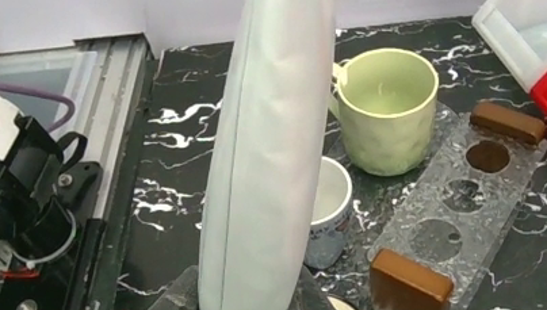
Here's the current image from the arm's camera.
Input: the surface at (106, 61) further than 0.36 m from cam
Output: yes
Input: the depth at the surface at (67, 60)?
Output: 0.767 m
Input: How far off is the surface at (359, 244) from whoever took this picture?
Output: 0.524 m
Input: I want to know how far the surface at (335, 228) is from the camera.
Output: 0.452 m
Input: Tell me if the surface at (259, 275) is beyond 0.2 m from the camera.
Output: no
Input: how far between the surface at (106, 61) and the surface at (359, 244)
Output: 0.419 m
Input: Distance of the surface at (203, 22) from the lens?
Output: 0.742 m
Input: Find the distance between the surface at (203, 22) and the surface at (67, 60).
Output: 0.186 m
